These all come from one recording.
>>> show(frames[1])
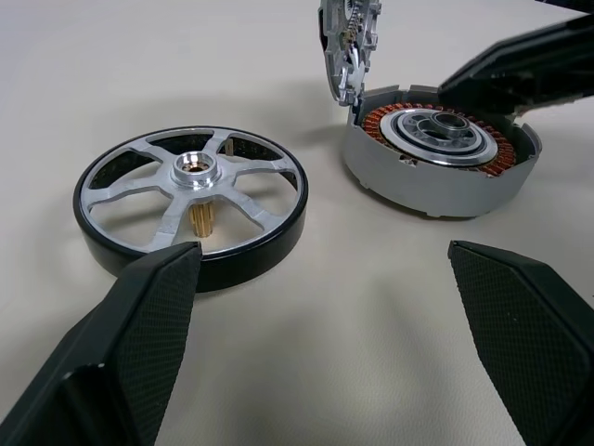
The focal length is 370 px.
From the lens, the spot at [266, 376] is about 112 mm away.
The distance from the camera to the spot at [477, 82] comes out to 167 mm.
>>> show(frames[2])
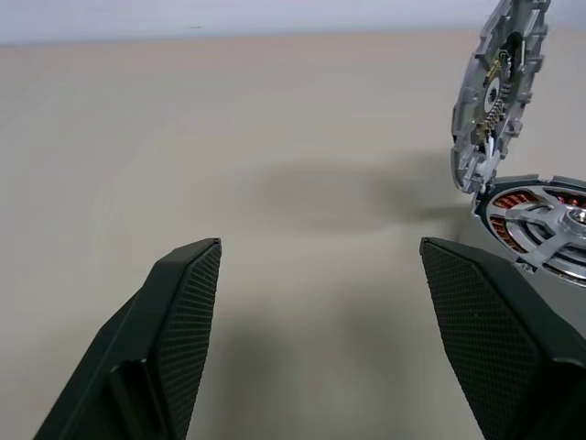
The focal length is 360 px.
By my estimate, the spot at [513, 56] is 153 mm from the camera.
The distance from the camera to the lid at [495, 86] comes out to 155 mm.
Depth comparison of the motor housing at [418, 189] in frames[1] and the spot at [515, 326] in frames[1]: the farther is the motor housing at [418, 189] in frames[1].
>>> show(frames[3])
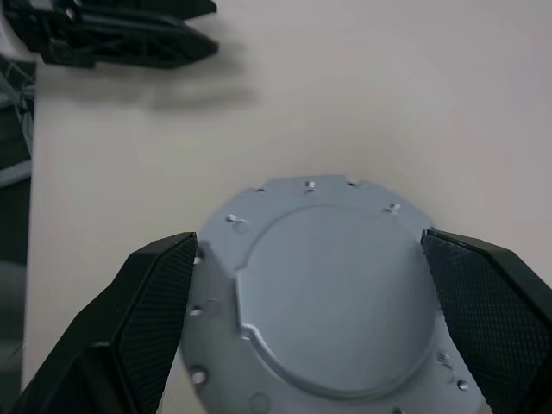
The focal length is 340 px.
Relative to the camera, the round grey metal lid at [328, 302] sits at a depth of 90 mm.
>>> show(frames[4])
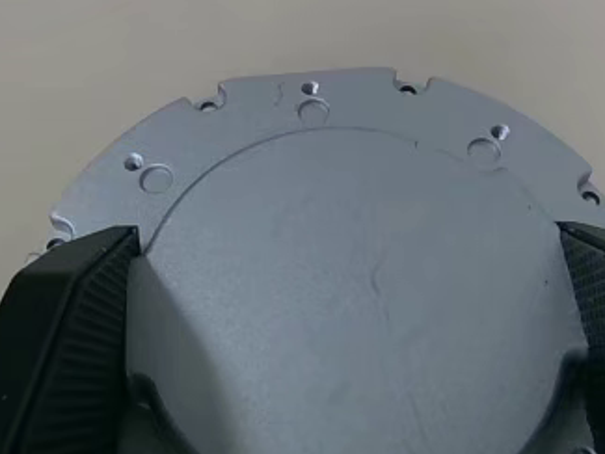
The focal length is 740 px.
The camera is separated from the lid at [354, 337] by 91 mm.
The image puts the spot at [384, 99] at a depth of 111 mm.
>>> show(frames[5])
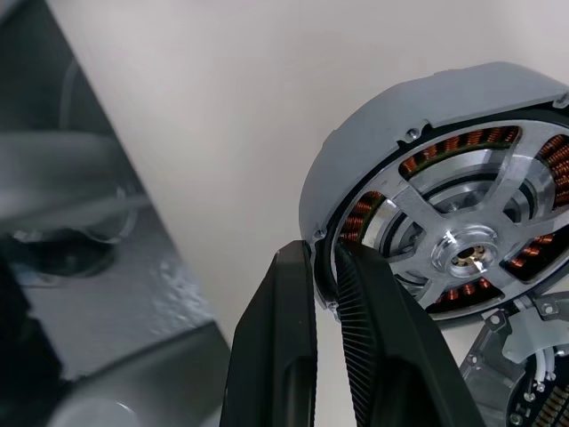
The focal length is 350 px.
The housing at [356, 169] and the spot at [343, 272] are 24 mm apart.
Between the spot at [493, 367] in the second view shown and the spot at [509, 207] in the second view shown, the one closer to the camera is the spot at [493, 367] in the second view shown.
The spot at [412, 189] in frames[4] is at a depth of 101 mm.
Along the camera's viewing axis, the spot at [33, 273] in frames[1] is 135 mm out.
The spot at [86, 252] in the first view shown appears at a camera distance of 145 mm.
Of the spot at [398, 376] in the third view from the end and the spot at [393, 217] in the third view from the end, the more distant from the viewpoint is the spot at [393, 217] in the third view from the end.
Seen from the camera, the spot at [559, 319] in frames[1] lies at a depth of 62 mm.
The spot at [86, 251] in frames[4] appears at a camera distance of 84 mm.
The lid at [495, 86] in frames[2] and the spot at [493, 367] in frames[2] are 133 mm apart.
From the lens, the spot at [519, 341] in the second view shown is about 61 mm away.
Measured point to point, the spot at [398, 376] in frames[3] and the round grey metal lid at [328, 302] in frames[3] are 23 mm apart.
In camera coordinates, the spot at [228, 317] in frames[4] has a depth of 92 mm.
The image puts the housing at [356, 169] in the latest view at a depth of 82 mm.
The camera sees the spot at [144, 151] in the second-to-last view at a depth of 105 mm.
